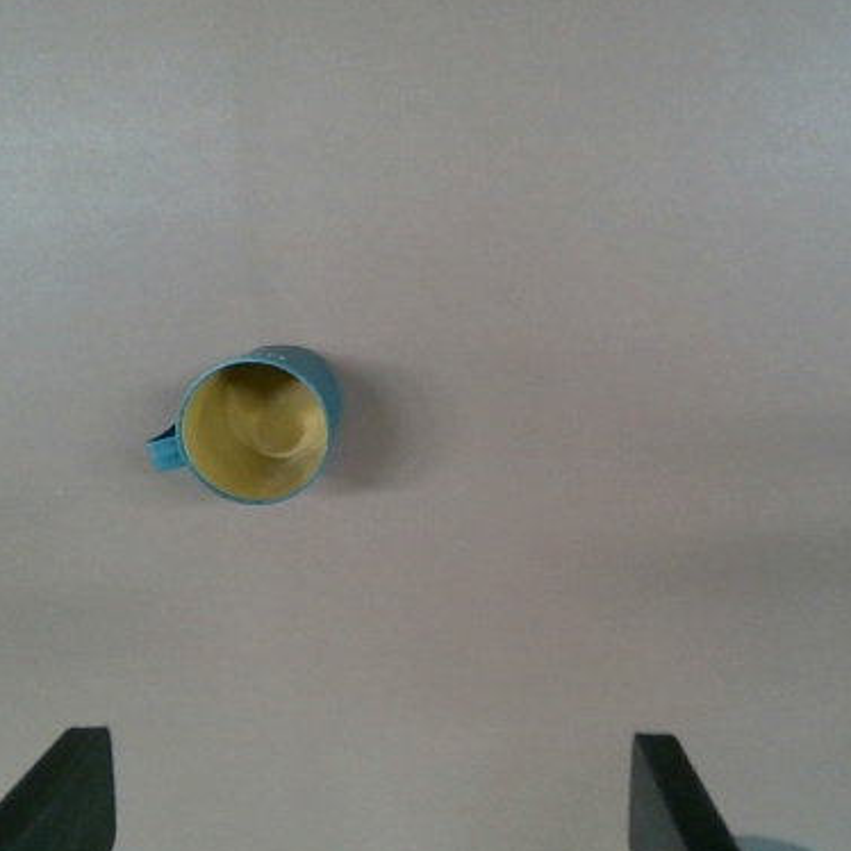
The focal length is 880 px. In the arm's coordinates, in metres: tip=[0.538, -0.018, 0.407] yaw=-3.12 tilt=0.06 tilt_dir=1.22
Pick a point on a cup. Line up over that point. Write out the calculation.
Cup: pixel (255, 426)
Spot straight below the gripper: (431, 412)
Error right in the picture ~ -0.113 m
Error up in the picture ~ -0.008 m
Picture right, in the arm's axes = (cos(yaw), sin(yaw)) = (cos(-3.12), sin(-3.12)) = (-1.000, -0.022)
Picture up, in the arm's axes = (-sin(yaw), cos(yaw)) = (0.022, -1.000)
Move = error right * picture right + error up * picture up = -0.113 * (-1.000, -0.022) + (-0.008) * (0.022, -1.000) = (0.113, 0.010) m
New position = tip + move = (0.538, -0.018) + (0.113, 0.010) = (0.651, -0.008) m
Length of the move = sqrt(0.113**2 + 0.010**2) = 0.113 m
Lined up before the move (within 0.02 m)? 0.113 >= 0.02, so no
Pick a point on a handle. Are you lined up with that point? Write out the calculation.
Handle: pixel (164, 456)
Spot straight below the gripper: (431, 412)
Error right in the picture ~ -0.148 m
Error up in the picture ~ -0.011 m
Picture right, in the arm's axes = (cos(yaw), sin(yaw)) = (cos(-3.12), sin(-3.12)) = (-1.000, -0.022)
Picture up, in the arm's axes = (-sin(yaw), cos(yaw)) = (0.022, -1.000)
Move = error right * picture right + error up * picture up = -0.148 * (-1.000, -0.022) + (-0.011) * (0.022, -1.000) = (0.148, 0.014) m
New position = tip + move = (0.538, -0.018) + (0.148, 0.014) = (0.686, -0.004) m
Length of the move = sqrt(0.148**2 + 0.014**2) = 0.149 m
Lined up (within 0.02 m)? 0.149 >= 0.02, so no
